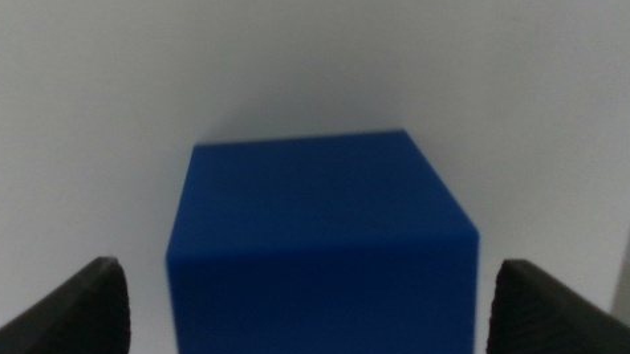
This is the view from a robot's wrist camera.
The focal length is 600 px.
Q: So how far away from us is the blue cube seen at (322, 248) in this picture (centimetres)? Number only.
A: 10.8
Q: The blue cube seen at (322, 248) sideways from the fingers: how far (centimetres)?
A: right by 0.1
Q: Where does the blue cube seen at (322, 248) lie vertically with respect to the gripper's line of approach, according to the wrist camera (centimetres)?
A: up by 1.5
